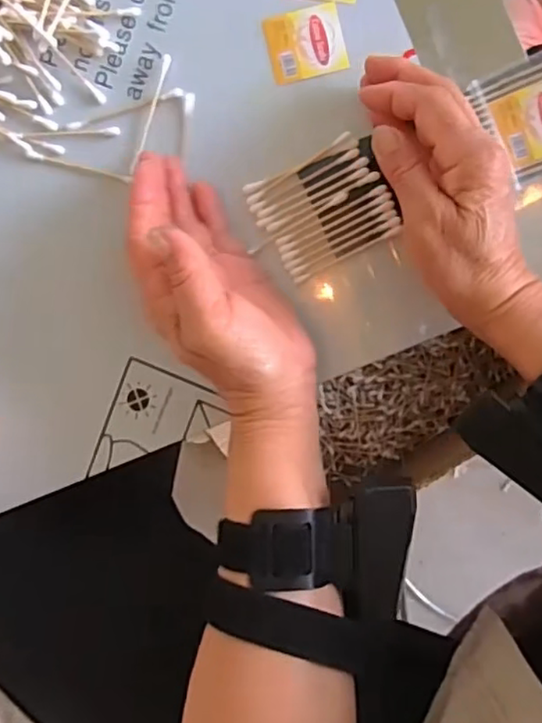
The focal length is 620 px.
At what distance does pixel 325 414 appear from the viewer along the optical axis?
2.627 feet

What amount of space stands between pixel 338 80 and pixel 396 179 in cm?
9.5

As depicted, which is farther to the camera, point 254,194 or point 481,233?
point 254,194

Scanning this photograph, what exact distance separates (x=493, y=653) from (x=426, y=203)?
9.09 inches

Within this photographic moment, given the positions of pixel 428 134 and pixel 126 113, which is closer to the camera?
pixel 428 134

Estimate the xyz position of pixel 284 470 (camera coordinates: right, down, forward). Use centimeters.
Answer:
(0.8, 5.2, 31.5)

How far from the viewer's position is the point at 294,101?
0.351 metres

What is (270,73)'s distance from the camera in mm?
349

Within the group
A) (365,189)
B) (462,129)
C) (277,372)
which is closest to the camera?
(462,129)

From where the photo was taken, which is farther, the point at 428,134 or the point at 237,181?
the point at 237,181

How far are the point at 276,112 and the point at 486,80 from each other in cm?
12.3

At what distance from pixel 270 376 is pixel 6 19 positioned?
0.263 metres

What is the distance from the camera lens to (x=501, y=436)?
0.313 meters

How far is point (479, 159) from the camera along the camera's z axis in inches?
10.61

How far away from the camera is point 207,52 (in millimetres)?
351

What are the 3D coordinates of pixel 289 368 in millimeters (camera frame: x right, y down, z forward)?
(10, 2, 315)

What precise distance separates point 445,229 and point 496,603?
272 mm

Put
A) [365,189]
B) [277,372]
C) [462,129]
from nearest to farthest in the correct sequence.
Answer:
[462,129]
[277,372]
[365,189]

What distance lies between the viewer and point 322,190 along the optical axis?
0.356m

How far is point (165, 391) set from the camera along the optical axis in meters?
0.399

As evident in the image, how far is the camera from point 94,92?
0.368 meters

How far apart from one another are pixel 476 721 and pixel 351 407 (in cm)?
49.8

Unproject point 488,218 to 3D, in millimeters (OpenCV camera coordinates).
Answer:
(101, -67, 273)
